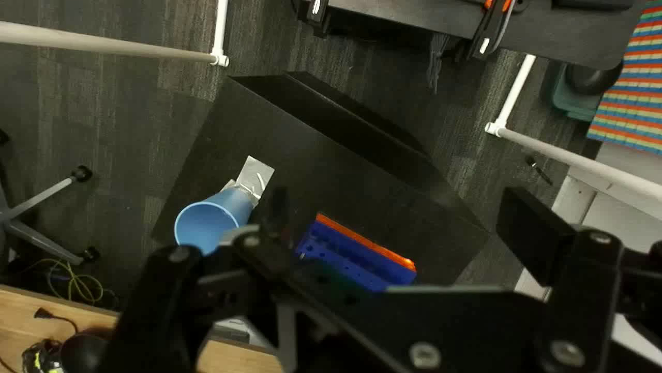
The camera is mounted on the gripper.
Prompt: Is the camera more than 100 cm away from the spot at pixel (105, 164)? (Y/N)
Response: Y

Prompt: Could you estimate how far the spot at pixel (520, 216) is from the camera?
Response: 14.4 cm

Prompt: Tell me if the spot at pixel (509, 341) is beyond 3.3 cm from the camera. (Y/N)
Response: Y

Prompt: Estimate the camera's range to the spot at pixel (457, 353).
Response: 7.5 cm

